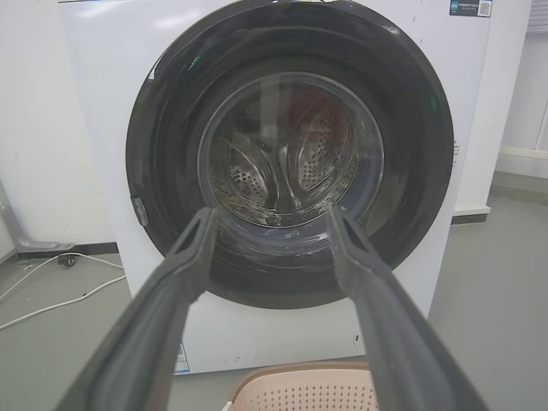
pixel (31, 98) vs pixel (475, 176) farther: pixel (475, 176)
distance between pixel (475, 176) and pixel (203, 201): 1188 mm
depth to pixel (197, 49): 343 mm
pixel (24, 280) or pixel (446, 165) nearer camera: pixel (446, 165)
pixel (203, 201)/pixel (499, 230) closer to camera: pixel (203, 201)
